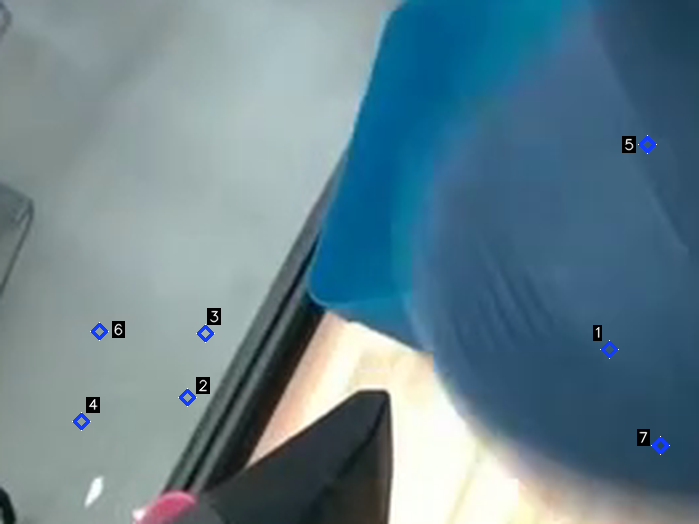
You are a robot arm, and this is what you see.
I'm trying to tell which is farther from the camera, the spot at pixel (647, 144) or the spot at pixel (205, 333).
The spot at pixel (205, 333).
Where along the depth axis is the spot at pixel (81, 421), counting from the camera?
Approx. 2.02 m.
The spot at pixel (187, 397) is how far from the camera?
Approx. 1.85 m.
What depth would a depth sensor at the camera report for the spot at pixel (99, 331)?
Approx. 2.16 m.
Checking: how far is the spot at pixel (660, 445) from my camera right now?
Approx. 0.13 m.
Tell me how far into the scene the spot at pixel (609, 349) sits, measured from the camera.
Approx. 0.13 m.
